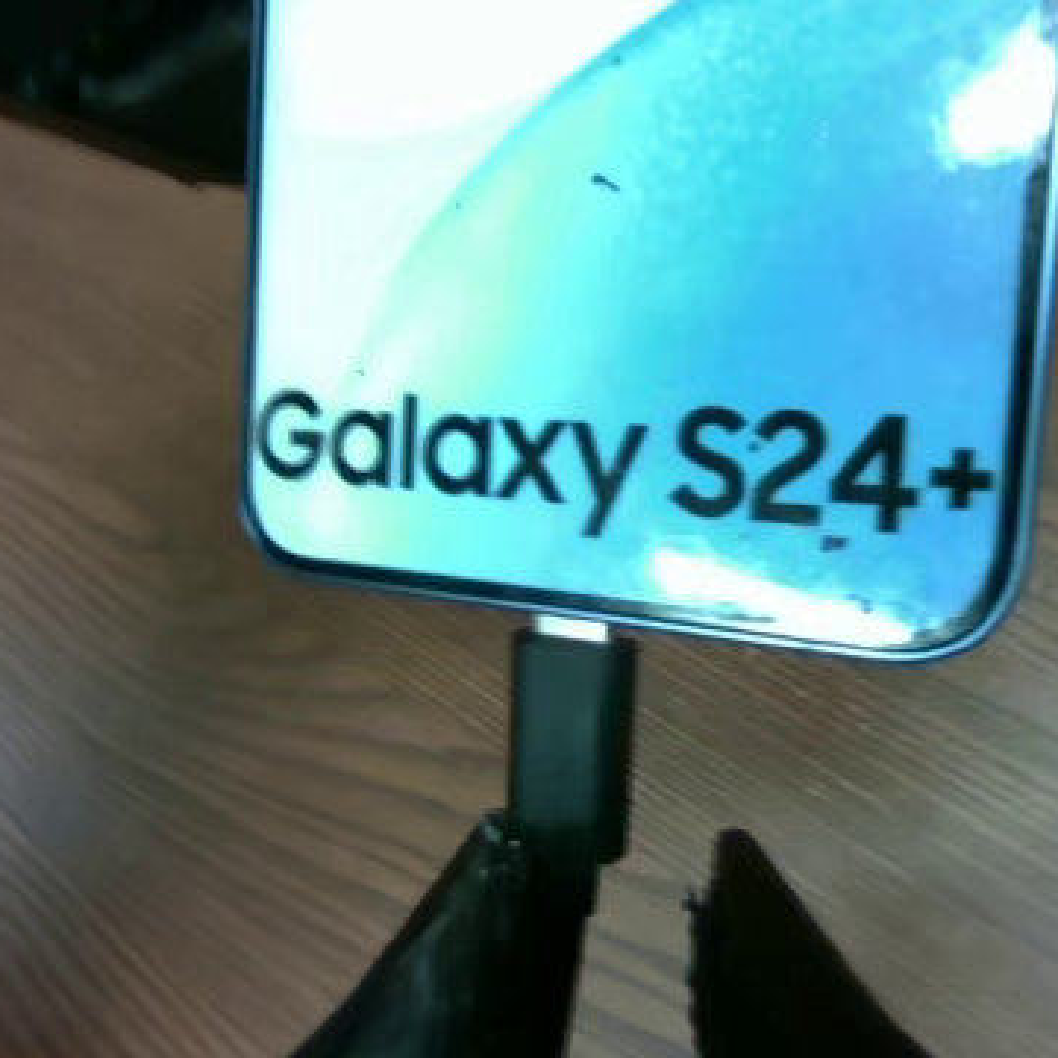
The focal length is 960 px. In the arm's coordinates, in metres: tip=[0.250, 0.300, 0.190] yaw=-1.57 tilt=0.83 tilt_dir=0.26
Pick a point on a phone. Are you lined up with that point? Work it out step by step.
Phone: pixel (659, 230)
Going straight down, the gripper lands at: (633, 875)
Gap right in the picture ≈ 0.012 m
Gap up in the picture ≈ 0.049 m
Picture right, in the arm's axes = (cos(yaw), sin(yaw)) = (cos(-1.57), sin(-1.57)) = (0.001, -1.000)
Picture up, in the arm's axes = (-sin(yaw), cos(yaw)) = (1.000, 0.001)
Move = gap right × picture right + gap up × picture up = 0.012 × (0.001, -1.000) + 0.049 × (1.000, 0.001) = (0.049, -0.012) m
New position = tip + move = (0.250, 0.300) + (0.049, -0.012) = (0.299, 0.288) m
Length of the move = √(0.049² + (-0.012)²) = 0.050 m
Lined up (within 0.02 m)? 0.050 ≥ 0.02, so no
